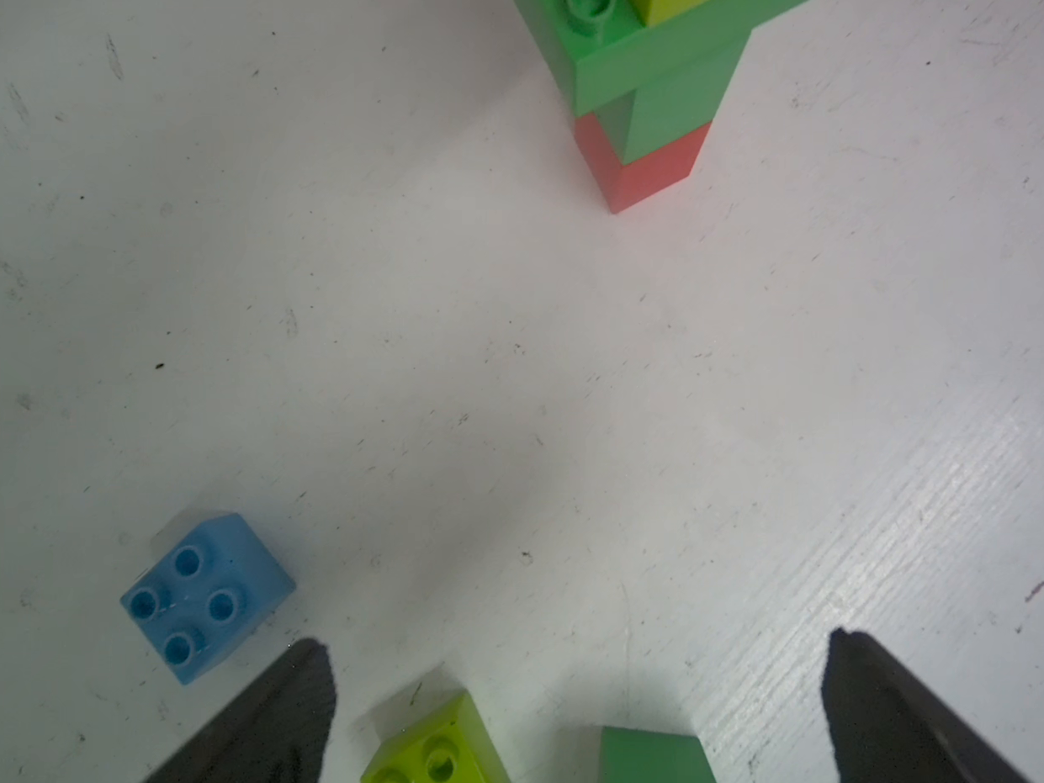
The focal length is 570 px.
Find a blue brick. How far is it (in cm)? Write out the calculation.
Location: (218, 584)
Edge pixels: (169, 552), (244, 638)
Size in pixels = sqrt((244 - 169)**2 + (638 - 552)**2) = 114 px
True size ~ 3.2 cm
Distance from the camera = focal length * true size / size in pixels = 570 * 3.2 / 114 = 16.0 cm
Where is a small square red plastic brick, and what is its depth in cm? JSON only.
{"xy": [633, 181], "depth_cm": 18.4}
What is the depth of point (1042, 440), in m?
0.198
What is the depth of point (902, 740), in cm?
7.5
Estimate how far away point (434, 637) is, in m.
0.186
